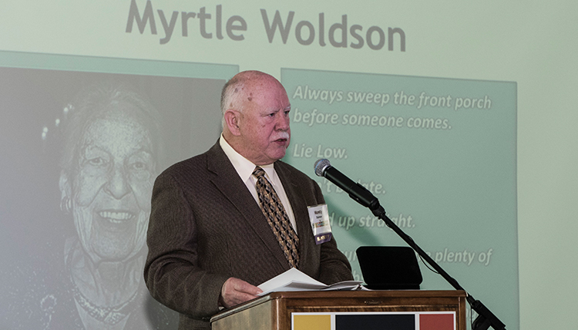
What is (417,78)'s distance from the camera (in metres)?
8.05

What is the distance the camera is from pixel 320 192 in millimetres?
6449

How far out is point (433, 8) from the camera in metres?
8.23

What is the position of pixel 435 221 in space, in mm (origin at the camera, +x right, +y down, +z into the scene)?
(800, 310, 7945)

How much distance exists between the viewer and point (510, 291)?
8047 mm

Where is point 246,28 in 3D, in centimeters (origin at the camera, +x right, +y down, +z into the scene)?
(-22, -70, 747)

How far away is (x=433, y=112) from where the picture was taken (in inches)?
317

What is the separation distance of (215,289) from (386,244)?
3155 mm

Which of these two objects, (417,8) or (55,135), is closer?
(55,135)

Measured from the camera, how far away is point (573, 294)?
27.1 ft

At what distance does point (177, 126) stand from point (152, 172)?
27cm

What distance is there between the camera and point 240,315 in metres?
4.24

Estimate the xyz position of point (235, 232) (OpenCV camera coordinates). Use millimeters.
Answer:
(-199, 251, 5391)

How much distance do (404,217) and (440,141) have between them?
0.52 meters

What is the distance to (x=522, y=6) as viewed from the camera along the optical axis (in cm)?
848

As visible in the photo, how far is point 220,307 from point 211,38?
280 cm

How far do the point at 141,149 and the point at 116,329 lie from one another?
897 mm

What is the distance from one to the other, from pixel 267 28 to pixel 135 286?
1567mm

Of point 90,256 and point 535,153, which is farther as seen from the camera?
point 535,153

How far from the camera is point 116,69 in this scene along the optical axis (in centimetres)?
705

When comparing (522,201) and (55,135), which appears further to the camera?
(522,201)
